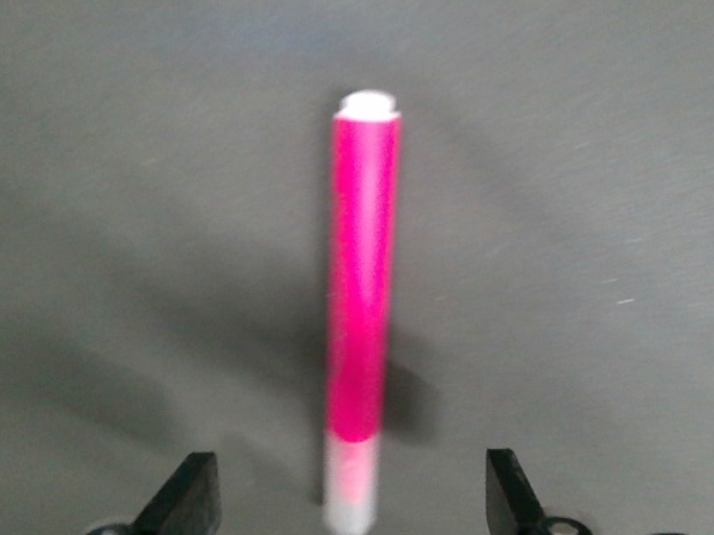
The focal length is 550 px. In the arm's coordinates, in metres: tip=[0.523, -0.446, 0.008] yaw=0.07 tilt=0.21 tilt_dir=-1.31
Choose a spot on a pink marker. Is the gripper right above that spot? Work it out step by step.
Pink marker: pixel (366, 122)
Spot straight below the gripper: (354, 481)
Gap right in the image ≈ 0.007 m
Gap up in the image ≈ 0.107 m
Image right, in the arm's axes = (cos(yaw), sin(yaw)) = (cos(0.07), sin(0.07)) = (0.998, 0.070)
Image up, in the arm's axes = (-sin(yaw), cos(yaw)) = (-0.070, 0.998)
Move = gap right · image right + gap up · image up = 0.007 · (0.998, 0.070) + 0.107 · (-0.070, 0.998) = (-0.001, 0.107) m
Target = tip + move = (0.523, -0.446) + (-0.001, 0.107) = (0.522, -0.339) m
Length of the move = √((-0.001)² + 0.107²) = 0.107 m
Lined up (within 0.02 m)? 0.107 ≥ 0.02, so no
